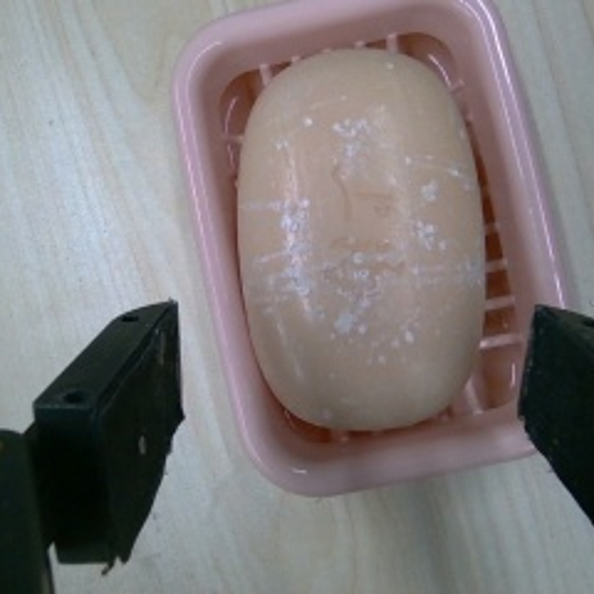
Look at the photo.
> Longest visible extent of the oval tan soap bar seen at (360, 201) in metres? Answer in a sentence.
The object referred to as the oval tan soap bar seen at (360, 201) is roughly 0.09 m long.
> the oval tan soap bar seen at (360, 201) how wide
(Unit: metres) Answer in a sentence.
The oval tan soap bar seen at (360, 201) measures 0.06 m across.
